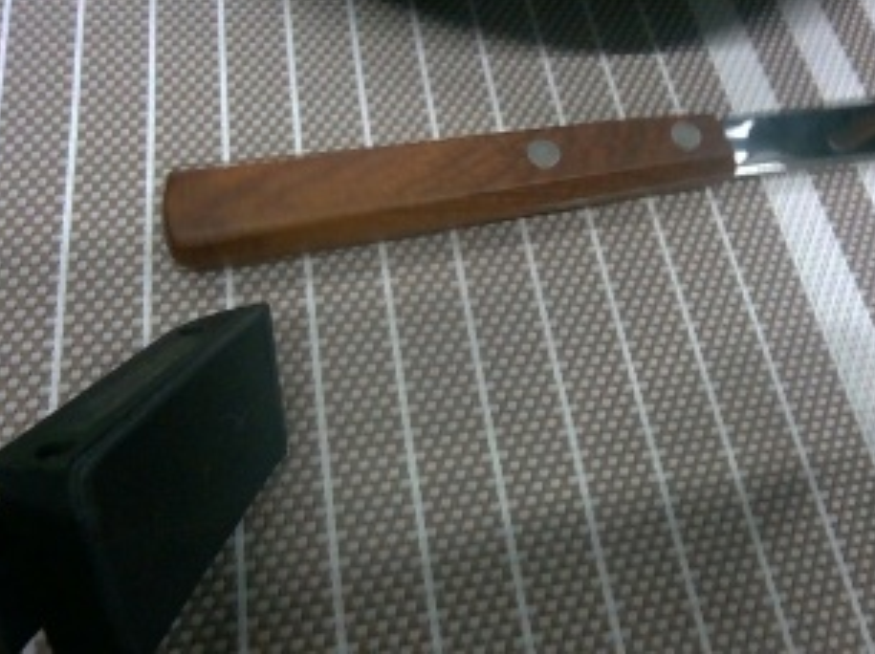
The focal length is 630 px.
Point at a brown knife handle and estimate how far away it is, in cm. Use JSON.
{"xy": [251, 213], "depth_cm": 9.9}
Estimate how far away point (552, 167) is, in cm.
10.9
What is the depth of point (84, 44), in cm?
11.9
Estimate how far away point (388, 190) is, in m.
0.10
